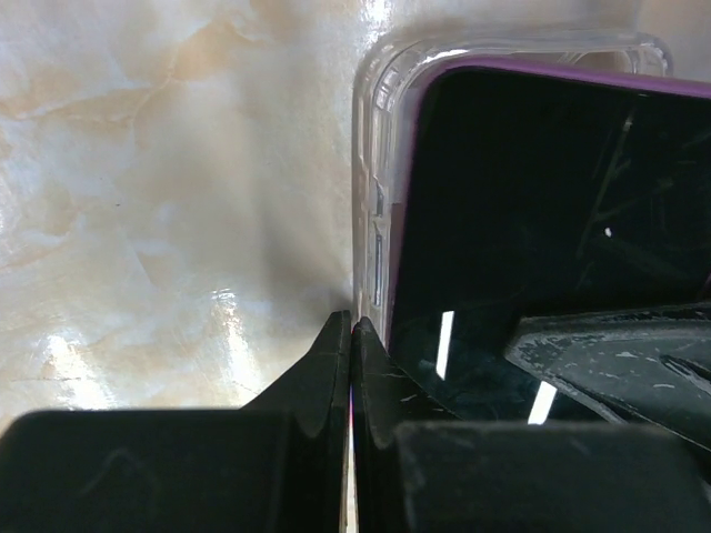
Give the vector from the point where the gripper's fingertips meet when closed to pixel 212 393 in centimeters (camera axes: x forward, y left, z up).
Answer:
(0.3, 4.3, -2.1)

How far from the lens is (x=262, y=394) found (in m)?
0.09

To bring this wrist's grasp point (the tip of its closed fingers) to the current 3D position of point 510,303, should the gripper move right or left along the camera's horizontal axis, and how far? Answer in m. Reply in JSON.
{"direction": "right", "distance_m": 0.045}

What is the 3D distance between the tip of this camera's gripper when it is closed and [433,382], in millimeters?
33

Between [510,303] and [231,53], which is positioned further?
[510,303]

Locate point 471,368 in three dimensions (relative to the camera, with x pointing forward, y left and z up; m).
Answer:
(0.149, -0.036, -0.031)

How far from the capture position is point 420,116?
0.355 feet

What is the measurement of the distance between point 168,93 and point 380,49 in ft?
0.15

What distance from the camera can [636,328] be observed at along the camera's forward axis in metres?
0.11

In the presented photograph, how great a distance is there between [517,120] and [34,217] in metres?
0.11

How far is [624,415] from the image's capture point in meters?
0.12

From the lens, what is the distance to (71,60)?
8.8 centimetres

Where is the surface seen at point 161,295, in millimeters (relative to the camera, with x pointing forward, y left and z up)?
(125, 51, -8)

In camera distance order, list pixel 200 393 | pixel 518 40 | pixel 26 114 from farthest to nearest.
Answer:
pixel 200 393 > pixel 518 40 > pixel 26 114

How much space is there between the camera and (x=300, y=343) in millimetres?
151

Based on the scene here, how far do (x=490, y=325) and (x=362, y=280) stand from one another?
3.9 cm

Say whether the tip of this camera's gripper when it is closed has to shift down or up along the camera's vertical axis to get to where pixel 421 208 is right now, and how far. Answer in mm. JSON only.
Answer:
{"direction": "up", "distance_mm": 34}

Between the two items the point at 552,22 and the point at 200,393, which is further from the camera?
the point at 200,393

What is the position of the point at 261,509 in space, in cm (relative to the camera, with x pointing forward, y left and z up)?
(3.0, 0.6, -1.5)

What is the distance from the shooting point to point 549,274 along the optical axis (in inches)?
4.95

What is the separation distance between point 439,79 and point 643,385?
0.09 metres

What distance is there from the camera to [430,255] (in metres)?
0.13

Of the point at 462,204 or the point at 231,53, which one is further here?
the point at 462,204

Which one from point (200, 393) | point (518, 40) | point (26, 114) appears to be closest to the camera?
point (26, 114)

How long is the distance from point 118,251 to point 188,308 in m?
0.03

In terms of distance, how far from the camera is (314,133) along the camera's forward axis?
0.11m

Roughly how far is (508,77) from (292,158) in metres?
0.05
